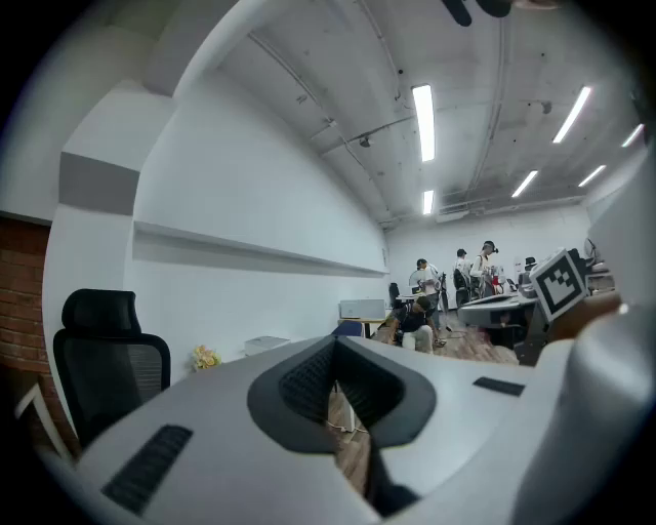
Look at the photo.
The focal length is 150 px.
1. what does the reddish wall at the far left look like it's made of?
brick
2. Say the depth of the pale box at x=265, y=345. Answer in m.
0.82 m
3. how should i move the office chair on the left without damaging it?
hold it by the sturdy frame of the backrest and roll it slowly, rather than pulling on the mesh.
4. For this image, determine the depth of the spot at pixel x=217, y=135. Answer in m.
0.76 m
5. Q: distance between the pale box at x=265, y=345 and the spot at pixel x=267, y=133 in m?
1.76 m
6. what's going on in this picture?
it's a fisheye view over a pale desk in a white-walled office, with a black chair on the left and several people in the background.
